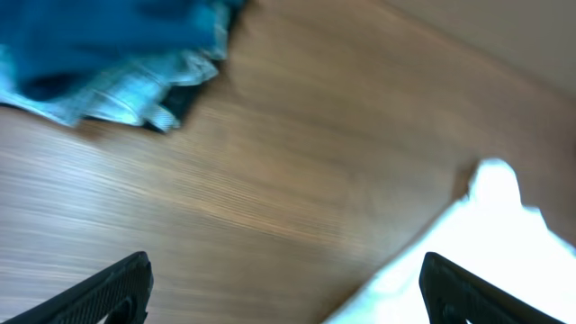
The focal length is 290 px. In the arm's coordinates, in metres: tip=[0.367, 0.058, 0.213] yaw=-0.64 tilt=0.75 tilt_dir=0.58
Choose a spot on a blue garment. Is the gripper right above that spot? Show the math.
Blue garment: at (68, 37)
Going straight down, the gripper lands at: (221, 244)
Gap right in the image ~ -0.130 m
Gap up in the image ~ 0.151 m
Image right, in the arm's axes = (cos(yaw), sin(yaw)) = (cos(-0.64), sin(-0.64)) = (0.802, -0.597)
Image up, in the arm's axes = (-sin(yaw), cos(yaw)) = (0.597, 0.802)
Move = gap right * image right + gap up * image up = -0.130 * (0.802, -0.597) + 0.151 * (0.597, 0.802) = (-0.014, 0.199) m
Goal = tip + move = (0.367, 0.058) + (-0.014, 0.199) = (0.353, 0.257) m
Distance to move = sqrt((-0.014)**2 + 0.199**2) = 0.199 m
Lined up (within 0.02 m)? 0.199 >= 0.02, so no
